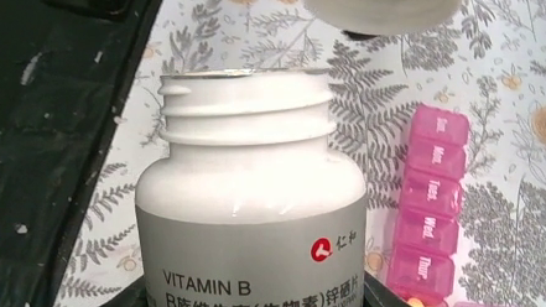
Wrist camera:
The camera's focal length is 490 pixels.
the pink pill-organizer strip est. width (centimetres): 4.0
est. distance the white-capped vitamin bottle near (251, 213) to the pink pill-organizer strip near (421, 272) (centimetres): 24.3
the pink pill-organizer strip-the white-capped vitamin bottle near (251, 213) closer to camera: white-capped vitamin bottle
